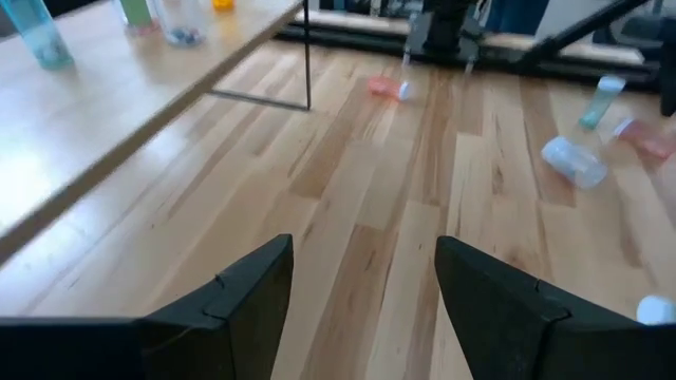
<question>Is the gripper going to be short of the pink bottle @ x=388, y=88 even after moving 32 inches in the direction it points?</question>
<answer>No.</answer>
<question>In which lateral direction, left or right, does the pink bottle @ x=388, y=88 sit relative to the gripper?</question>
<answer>right</answer>
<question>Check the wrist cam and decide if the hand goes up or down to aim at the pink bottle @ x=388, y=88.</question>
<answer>up</answer>
